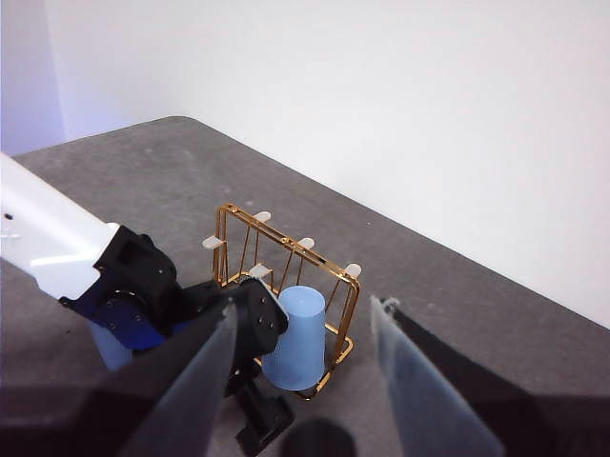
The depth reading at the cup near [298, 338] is 49.1 centimetres.
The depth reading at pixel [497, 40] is 68.5 centimetres.
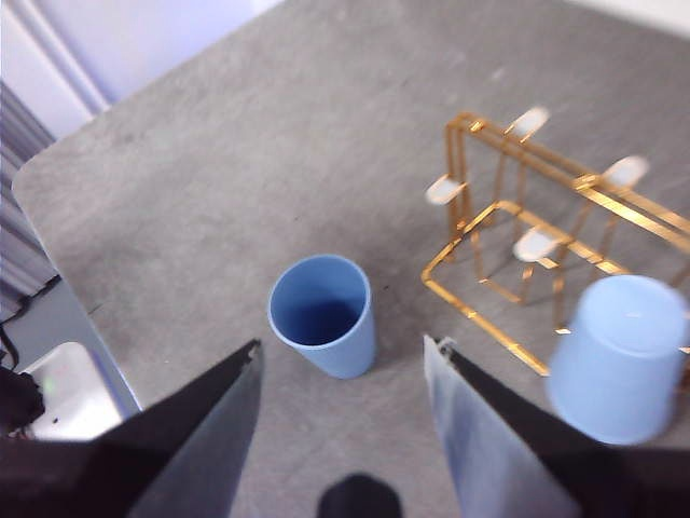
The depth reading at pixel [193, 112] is 70.2 centimetres.
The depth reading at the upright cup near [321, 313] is 45.3 centimetres.
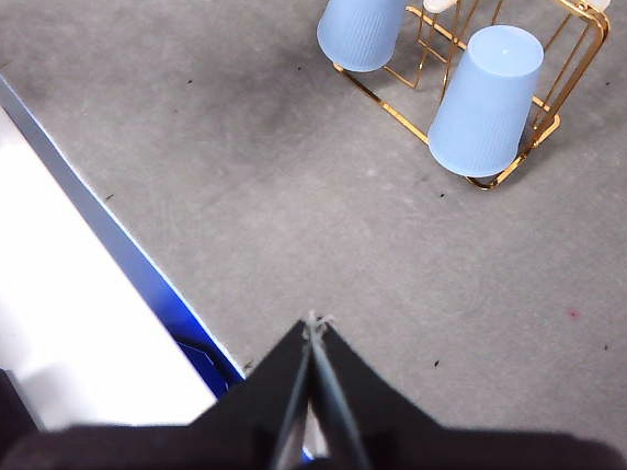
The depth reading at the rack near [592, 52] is 37.6 centimetres.
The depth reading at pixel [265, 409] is 8.4 centimetres.
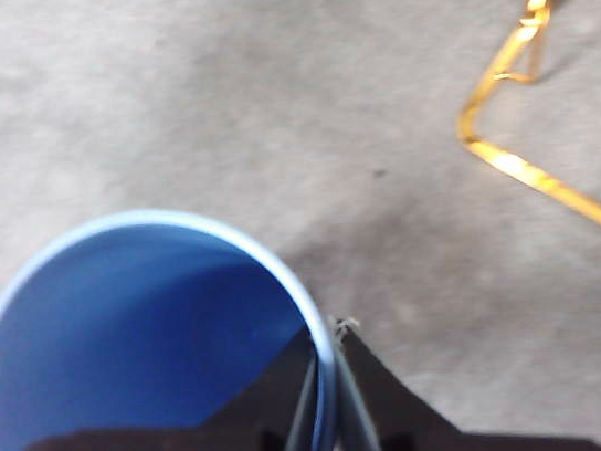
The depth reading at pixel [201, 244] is 14.2 centimetres.
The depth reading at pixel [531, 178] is 19.5 centimetres.
